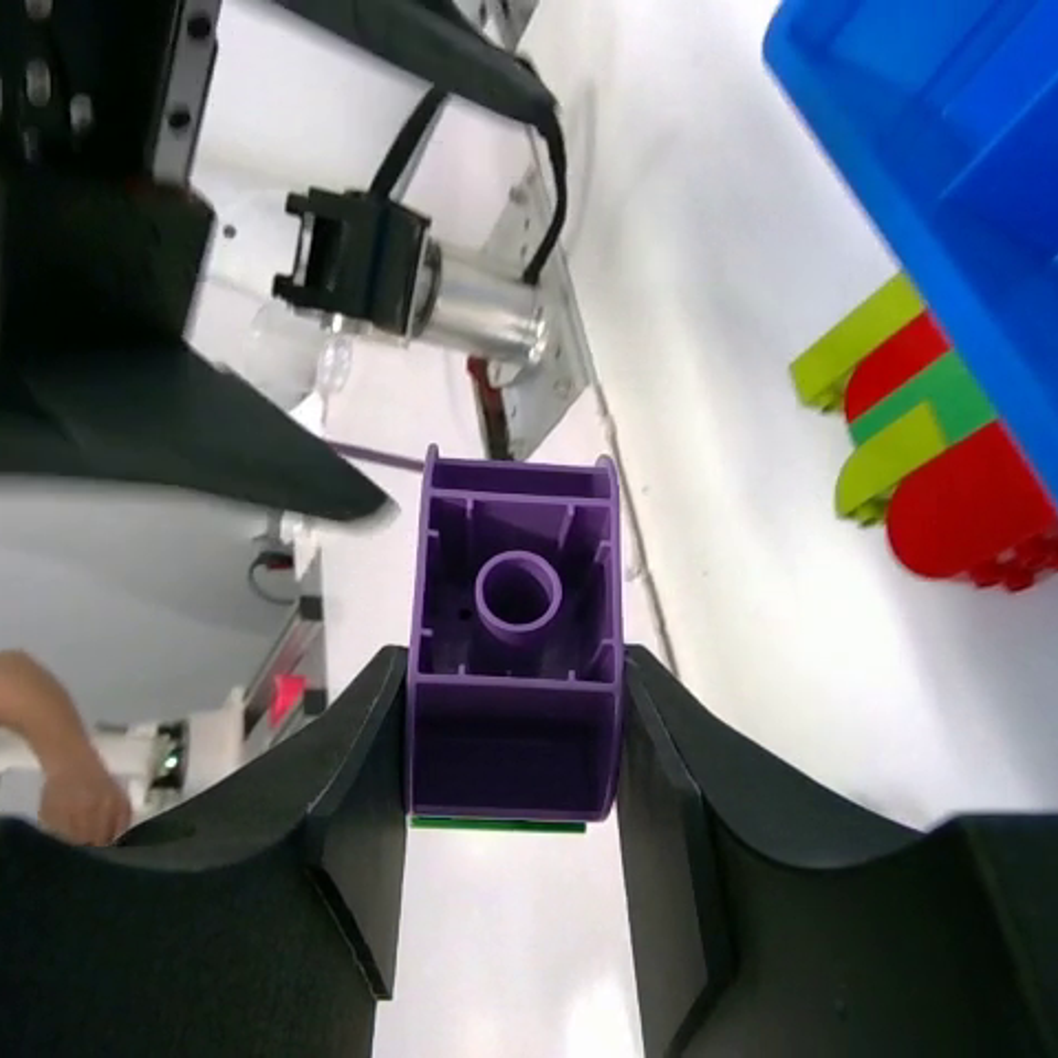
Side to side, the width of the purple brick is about 3.1 centimeters.
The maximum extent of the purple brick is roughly 5.7 centimeters.
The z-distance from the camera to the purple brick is 14.2 centimeters.
